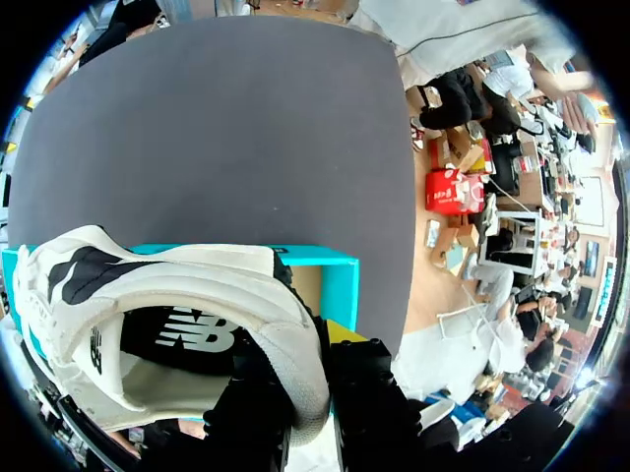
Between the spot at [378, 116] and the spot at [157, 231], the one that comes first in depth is the spot at [157, 231].
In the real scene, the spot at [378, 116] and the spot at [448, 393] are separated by 3.08 m, point to point.
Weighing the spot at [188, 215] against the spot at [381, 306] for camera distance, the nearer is the spot at [188, 215].
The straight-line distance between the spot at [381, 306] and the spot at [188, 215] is 0.45 m.
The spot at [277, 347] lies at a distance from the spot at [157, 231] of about 0.38 m.
